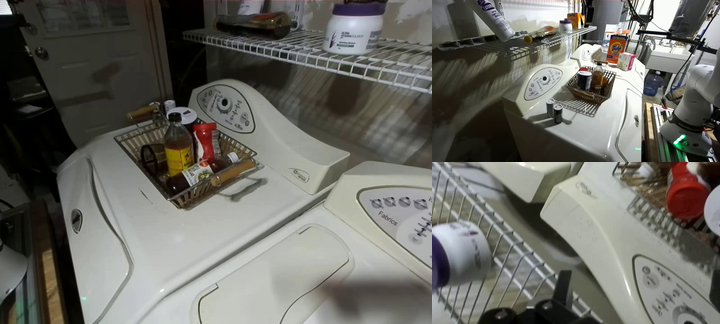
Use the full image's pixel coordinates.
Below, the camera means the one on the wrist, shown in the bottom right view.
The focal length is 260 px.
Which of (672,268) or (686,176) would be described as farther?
(672,268)

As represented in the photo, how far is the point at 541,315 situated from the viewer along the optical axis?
0.110 meters

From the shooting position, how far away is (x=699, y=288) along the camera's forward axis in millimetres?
514

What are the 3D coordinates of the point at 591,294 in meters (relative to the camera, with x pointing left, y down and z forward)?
(-0.048, 0.154, 0.774)

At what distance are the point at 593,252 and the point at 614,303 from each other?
12.3 centimetres

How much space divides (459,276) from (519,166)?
35.5 cm

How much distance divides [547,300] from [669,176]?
1.403 ft

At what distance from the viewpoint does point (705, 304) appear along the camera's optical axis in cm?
49.6

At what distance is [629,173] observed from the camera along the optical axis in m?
0.571

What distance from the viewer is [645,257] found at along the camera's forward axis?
1.763 ft

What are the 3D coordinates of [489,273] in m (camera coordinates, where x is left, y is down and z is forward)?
(0.159, 0.057, 0.495)

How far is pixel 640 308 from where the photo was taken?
0.477m

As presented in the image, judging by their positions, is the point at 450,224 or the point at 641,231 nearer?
the point at 450,224

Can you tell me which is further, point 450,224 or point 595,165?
point 595,165

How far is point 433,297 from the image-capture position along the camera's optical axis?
0.624 m

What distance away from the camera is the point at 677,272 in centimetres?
52.7

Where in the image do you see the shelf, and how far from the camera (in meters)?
[483,210], 0.435 meters

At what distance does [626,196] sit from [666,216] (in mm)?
112
